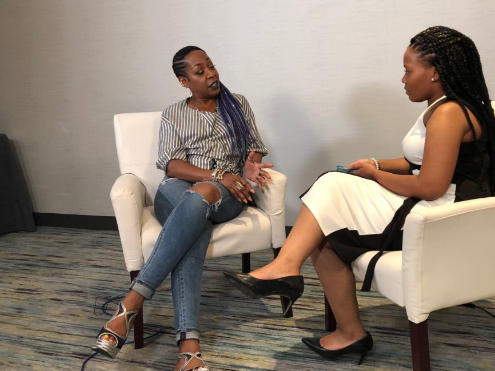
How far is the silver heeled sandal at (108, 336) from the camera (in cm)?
163.0
